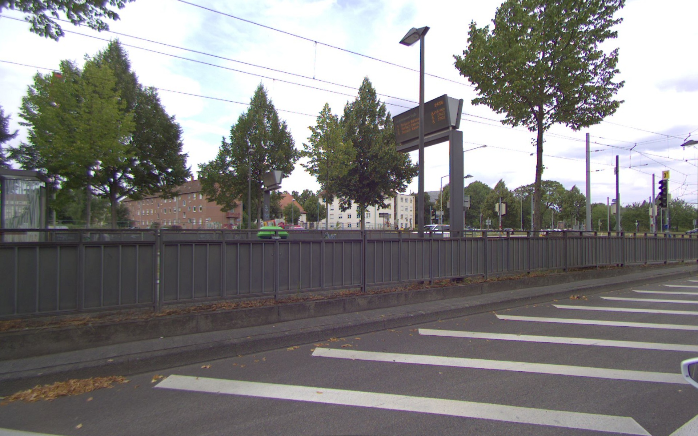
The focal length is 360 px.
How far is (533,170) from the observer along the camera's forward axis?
347 inches

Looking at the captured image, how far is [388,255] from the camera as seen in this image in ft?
19.3

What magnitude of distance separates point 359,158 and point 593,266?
25042mm

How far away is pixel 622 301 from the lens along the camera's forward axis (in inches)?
263

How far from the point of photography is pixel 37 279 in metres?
3.62

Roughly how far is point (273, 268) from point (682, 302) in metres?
7.49

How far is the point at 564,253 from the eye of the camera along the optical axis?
339 inches

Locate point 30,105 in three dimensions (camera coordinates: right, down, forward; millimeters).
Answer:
(-11677, -4041, 13023)

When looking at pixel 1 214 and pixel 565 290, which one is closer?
pixel 565 290

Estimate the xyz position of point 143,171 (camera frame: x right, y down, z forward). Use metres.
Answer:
(-14.13, -3.21, 24.28)

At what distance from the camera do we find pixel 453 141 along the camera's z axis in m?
6.90

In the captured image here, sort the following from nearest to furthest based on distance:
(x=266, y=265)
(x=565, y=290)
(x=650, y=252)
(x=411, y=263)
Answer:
1. (x=266, y=265)
2. (x=411, y=263)
3. (x=565, y=290)
4. (x=650, y=252)

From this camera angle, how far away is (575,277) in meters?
8.46

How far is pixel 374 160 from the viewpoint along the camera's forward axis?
99.3ft

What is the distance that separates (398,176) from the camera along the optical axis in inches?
1408

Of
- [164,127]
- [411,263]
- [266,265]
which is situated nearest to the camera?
[266,265]

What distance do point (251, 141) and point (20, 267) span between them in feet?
85.6

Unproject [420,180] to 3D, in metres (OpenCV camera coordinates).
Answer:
(1.24, -0.70, 6.43)

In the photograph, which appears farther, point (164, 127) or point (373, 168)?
point (373, 168)

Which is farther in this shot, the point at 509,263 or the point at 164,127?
the point at 164,127

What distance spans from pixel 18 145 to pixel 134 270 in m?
24.0

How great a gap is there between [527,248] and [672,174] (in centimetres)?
1602

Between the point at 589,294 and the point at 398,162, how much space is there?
28187 millimetres
